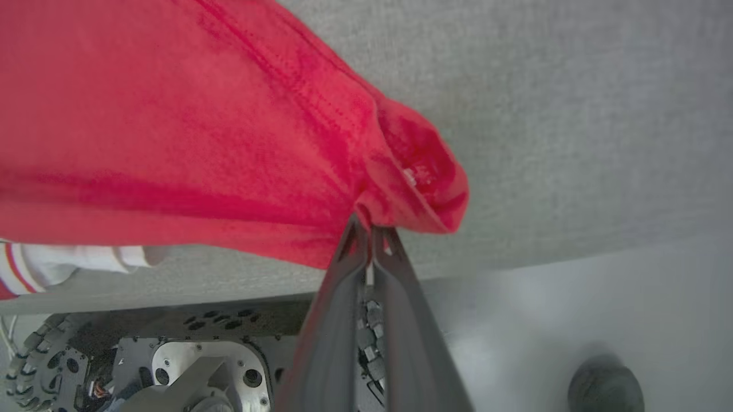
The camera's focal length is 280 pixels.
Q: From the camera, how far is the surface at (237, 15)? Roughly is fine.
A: 105mm
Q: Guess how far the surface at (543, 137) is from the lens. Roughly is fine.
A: 109mm
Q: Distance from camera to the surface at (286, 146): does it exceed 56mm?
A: yes
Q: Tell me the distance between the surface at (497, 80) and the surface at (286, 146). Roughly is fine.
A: 86mm
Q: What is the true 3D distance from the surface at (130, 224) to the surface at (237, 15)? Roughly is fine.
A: 102mm
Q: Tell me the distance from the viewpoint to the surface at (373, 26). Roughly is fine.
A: 106mm
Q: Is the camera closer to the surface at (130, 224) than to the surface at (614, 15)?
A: no
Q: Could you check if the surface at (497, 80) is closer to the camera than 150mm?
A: yes
